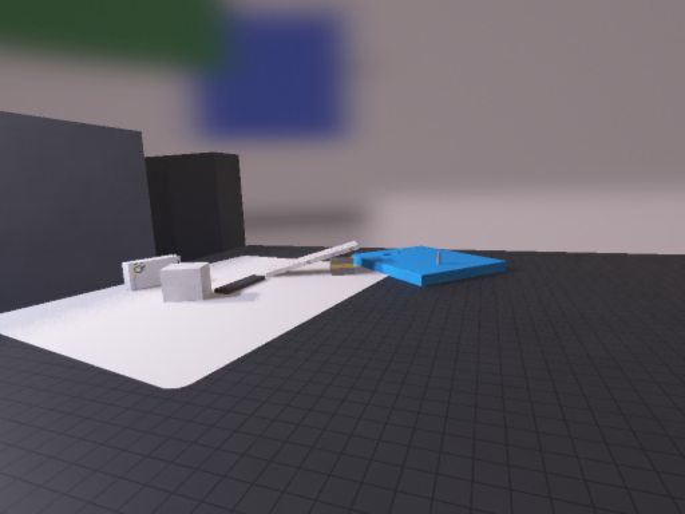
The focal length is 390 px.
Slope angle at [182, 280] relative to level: 90 deg
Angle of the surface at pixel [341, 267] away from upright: 0 deg
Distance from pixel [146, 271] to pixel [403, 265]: 15in
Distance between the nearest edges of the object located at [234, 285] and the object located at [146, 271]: 4in
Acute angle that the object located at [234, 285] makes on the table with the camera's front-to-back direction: 23 deg
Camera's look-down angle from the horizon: 10 deg
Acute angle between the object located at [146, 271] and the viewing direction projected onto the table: 39 deg
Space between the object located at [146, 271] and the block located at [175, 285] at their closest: 3in
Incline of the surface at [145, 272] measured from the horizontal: 90 deg
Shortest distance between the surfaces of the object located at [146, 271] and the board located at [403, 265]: 11in
